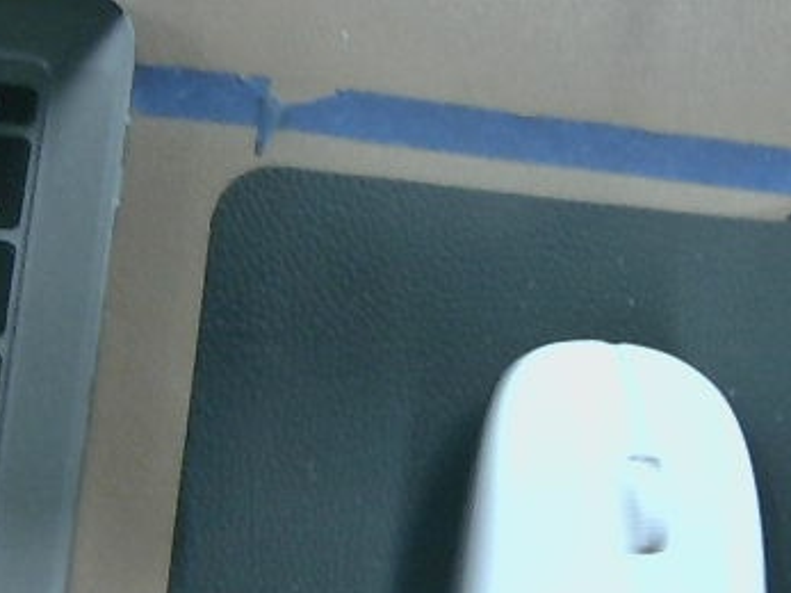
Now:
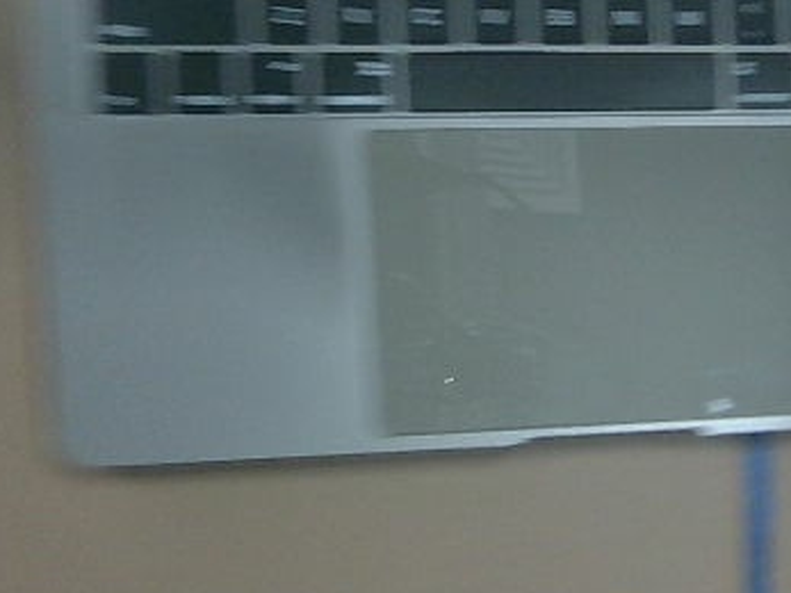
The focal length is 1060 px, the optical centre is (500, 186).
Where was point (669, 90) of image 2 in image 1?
out of view
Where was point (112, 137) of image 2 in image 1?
out of view
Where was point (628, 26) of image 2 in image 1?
out of view
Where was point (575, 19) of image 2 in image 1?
out of view
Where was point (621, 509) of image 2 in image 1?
out of view
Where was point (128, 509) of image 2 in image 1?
out of view
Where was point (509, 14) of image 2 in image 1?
out of view
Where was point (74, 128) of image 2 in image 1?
out of view
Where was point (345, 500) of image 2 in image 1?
out of view
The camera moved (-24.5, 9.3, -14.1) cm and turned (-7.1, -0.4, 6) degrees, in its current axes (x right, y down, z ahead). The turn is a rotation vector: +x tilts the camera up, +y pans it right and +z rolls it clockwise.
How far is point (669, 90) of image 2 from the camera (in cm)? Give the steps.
In image 1: out of view, so can't triangulate
Depth by eye: about 31.2 cm
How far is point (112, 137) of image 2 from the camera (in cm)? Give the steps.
In image 1: out of view, so can't triangulate
Depth by eye: about 28.9 cm
